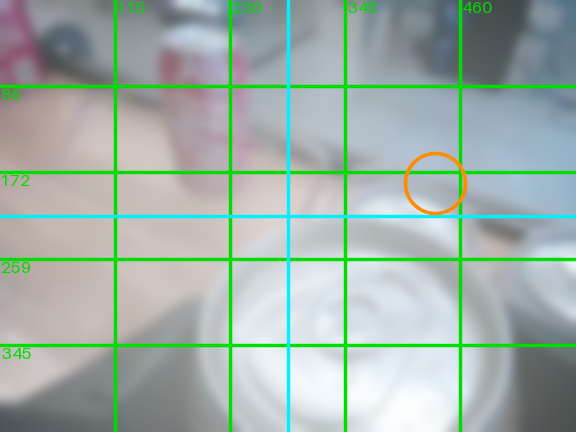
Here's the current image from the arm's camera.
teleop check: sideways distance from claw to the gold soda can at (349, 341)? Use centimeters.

0.5 centimetres to the left

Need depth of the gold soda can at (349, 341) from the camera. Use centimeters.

About 8.0 centimetres

